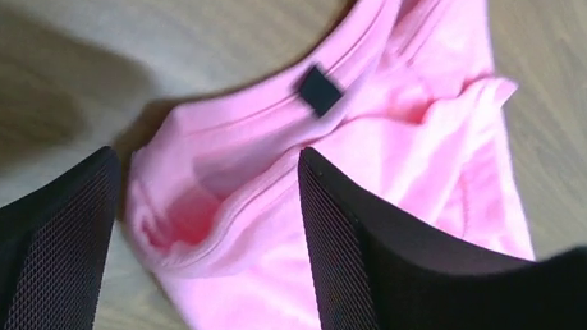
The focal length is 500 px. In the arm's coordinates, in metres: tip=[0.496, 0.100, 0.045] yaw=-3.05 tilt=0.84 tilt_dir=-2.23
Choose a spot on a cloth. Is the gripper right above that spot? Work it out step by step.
Cloth: pixel (412, 129)
Spot straight below the gripper: (166, 126)
Gap right in the image: about 0.136 m
Gap up in the image: about -0.034 m
Image right, in the arm's axes = (cos(yaw), sin(yaw)) = (cos(-3.05), sin(-3.05)) = (-0.996, -0.091)
Image up, in the arm's axes = (-sin(yaw), cos(yaw)) = (0.091, -0.996)
Move = gap right * image right + gap up * image up = 0.136 * (-0.996, -0.091) + (-0.034) * (0.091, -0.996) = (-0.139, 0.021) m
Target = tip + move = (0.496, 0.100) + (-0.139, 0.021) = (0.357, 0.121) m
Length of the move = sqrt((-0.139)^2 + 0.021^2) = 0.141 m
Lined up (within 0.02 m)? 0.141 >= 0.02, so no
